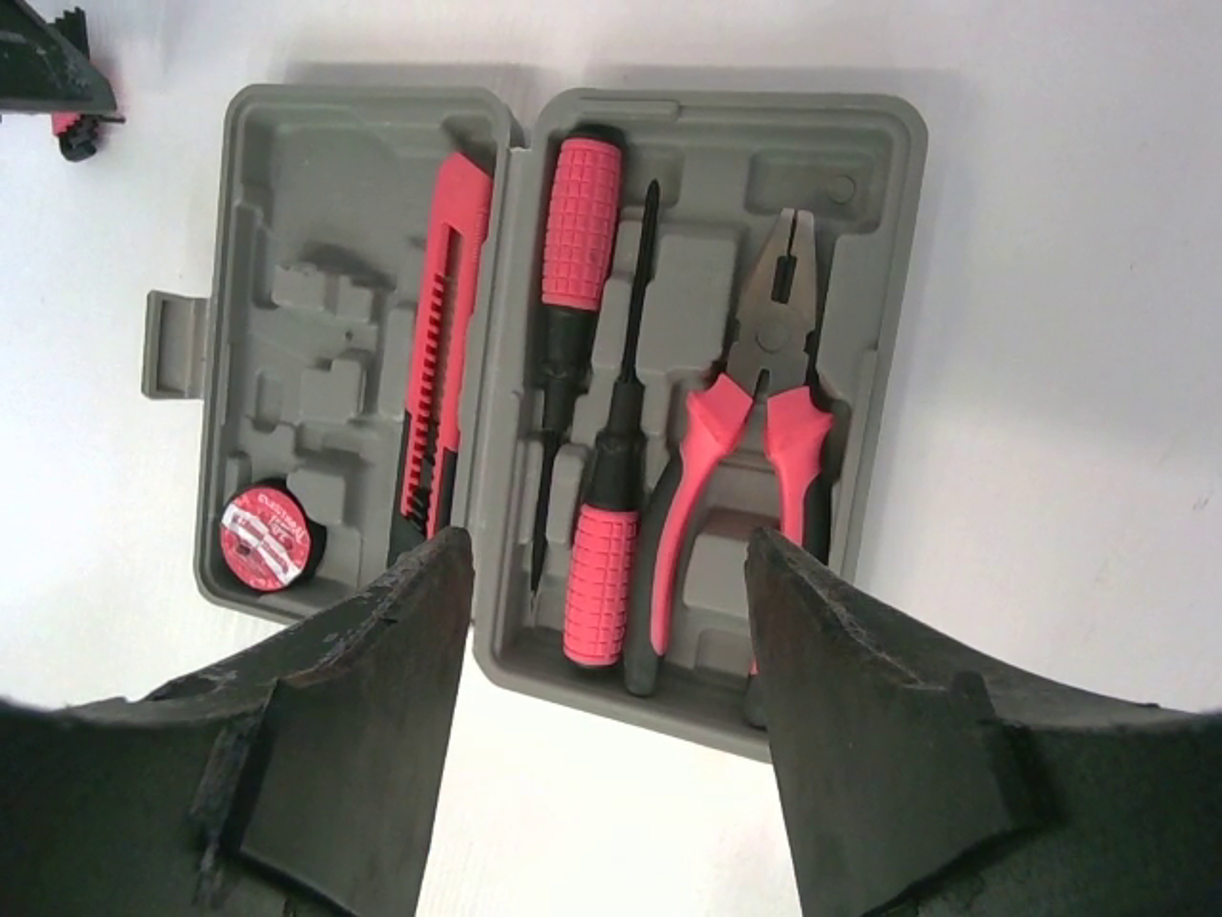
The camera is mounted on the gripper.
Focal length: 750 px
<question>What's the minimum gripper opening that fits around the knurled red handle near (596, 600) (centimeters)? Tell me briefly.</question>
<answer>1.9 centimetres, roughly.</answer>
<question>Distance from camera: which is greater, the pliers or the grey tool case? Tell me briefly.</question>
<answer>The grey tool case, it's more distant.</answer>
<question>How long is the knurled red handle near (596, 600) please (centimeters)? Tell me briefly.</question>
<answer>5.3 centimetres end to end.</answer>
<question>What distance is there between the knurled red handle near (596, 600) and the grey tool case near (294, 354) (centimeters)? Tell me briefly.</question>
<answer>15.8 centimetres or so.</answer>
